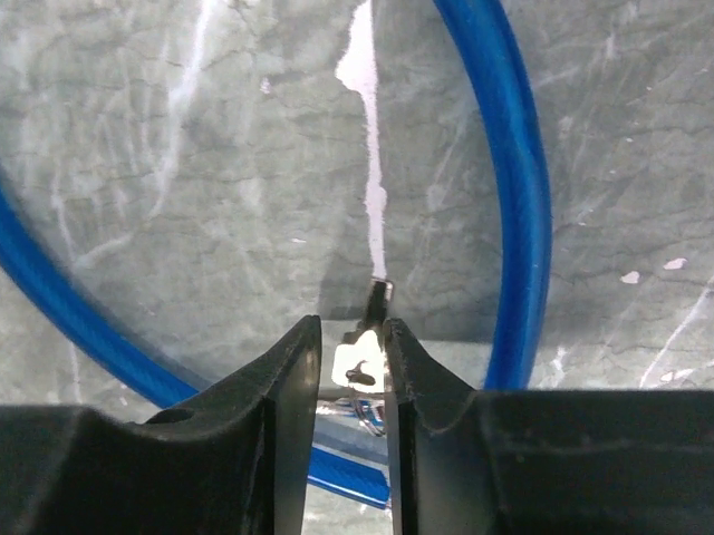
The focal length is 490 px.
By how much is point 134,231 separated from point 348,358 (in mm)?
82

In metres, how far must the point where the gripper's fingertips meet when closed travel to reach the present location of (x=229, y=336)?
0.049

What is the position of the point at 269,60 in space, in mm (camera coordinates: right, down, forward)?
(-23, -54, 126)

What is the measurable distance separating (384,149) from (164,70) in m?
0.065

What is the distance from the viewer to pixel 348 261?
147 millimetres

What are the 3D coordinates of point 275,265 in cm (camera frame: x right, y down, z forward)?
(-2.6, -0.1, 15.4)

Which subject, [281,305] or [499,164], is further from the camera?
[281,305]

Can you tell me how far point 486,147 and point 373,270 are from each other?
0.159ft

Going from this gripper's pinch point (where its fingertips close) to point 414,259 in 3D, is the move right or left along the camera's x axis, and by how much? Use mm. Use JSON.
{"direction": "right", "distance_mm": 18}

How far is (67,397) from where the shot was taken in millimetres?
208

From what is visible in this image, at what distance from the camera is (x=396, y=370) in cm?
10.0

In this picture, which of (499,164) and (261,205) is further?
(261,205)

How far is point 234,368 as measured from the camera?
0.582 feet

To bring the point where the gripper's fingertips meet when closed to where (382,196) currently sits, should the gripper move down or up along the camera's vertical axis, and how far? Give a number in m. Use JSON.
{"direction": "up", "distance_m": 0.038}

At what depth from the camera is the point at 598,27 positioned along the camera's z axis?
10.5cm

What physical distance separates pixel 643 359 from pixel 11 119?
8.08 inches

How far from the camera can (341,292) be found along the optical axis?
15.2 centimetres

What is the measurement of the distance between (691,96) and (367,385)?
0.401 ft

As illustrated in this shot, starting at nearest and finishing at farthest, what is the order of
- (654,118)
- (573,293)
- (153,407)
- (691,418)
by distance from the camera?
(691,418)
(654,118)
(573,293)
(153,407)

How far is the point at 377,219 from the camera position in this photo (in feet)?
0.454

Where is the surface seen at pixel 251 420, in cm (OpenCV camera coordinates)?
(-1.5, 2.2, 7.1)

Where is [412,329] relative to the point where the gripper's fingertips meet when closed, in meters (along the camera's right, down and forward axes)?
(0.019, 0.001, 0.002)

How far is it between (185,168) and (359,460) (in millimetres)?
117

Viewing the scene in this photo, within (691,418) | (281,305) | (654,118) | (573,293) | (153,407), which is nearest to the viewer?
(691,418)

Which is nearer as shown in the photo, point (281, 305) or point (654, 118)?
point (654, 118)

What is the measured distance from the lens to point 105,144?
0.487ft

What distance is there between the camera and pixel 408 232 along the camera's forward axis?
0.138 metres
